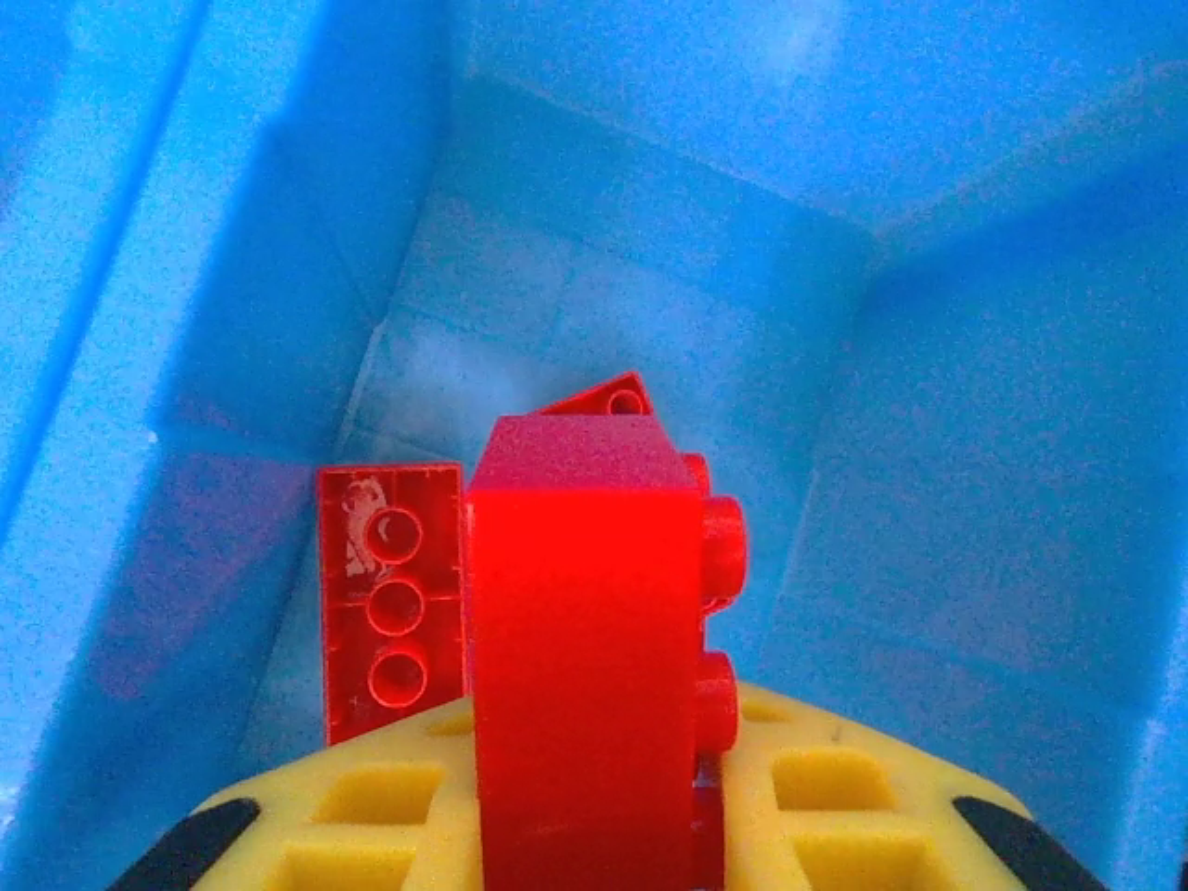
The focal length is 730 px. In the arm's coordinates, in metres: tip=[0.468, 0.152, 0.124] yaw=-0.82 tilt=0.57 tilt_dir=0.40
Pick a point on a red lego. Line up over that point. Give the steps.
Red lego: at (585, 648)
Where the gripper would land: (604, 720)
Error right in the picture ~ -0.009 m
Error up in the picture ~ 0.015 m
Picture right, in the arm's axes = (cos(yaw), sin(yaw)) = (cos(-0.82), sin(-0.82)) = (0.682, -0.731)
Picture up, in the arm's axes = (-sin(yaw), cos(yaw)) = (0.731, 0.682)
Move = error right * picture right + error up * picture up = -0.009 * (0.682, -0.731) + 0.015 * (0.731, 0.682) = (0.005, 0.017) m
Goal = tip + move = (0.468, 0.152) + (0.005, 0.017) = (0.473, 0.169) m
Distance to move = sqrt(0.005**2 + 0.017**2) = 0.018 m
Lined up to begin with (within 0.02 m)? 0.018 < 0.02, so yes
